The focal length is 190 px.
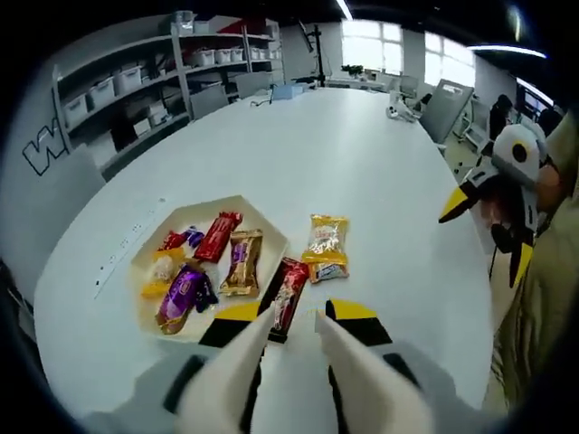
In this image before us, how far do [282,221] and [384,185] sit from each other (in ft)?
0.612

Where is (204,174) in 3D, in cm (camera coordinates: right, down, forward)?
(-20.2, -9.9, 39.1)

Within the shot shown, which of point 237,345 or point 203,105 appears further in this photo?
point 203,105

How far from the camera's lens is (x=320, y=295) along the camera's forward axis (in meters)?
0.181

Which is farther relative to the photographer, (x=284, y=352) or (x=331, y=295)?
(x=331, y=295)

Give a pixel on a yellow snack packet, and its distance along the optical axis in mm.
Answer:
[327,247], 204 mm

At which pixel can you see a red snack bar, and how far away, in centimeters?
[288,294], 17.1 centimeters

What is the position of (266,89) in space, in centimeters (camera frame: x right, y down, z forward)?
(-37.4, -179.1, 220.3)

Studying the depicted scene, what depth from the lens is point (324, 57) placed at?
1355 mm

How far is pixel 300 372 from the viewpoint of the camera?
0.417 feet

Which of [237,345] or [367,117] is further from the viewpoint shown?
[367,117]

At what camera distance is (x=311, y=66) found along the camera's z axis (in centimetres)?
329.8

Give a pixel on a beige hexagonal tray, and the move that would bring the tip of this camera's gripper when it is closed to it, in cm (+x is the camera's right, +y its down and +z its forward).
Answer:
(242, 204), offset (-6.5, -6.8, 12.7)

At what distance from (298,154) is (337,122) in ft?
0.890

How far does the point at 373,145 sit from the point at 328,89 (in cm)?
118.3

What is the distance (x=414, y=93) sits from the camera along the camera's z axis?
2960mm

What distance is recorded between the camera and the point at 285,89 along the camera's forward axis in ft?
3.077

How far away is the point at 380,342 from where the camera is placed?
5.9cm

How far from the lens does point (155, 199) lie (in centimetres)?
34.6

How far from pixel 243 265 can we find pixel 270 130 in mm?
482

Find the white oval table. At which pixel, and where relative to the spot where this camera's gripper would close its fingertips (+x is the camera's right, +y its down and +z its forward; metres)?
(344, 153), offset (0.114, -0.192, 0.267)
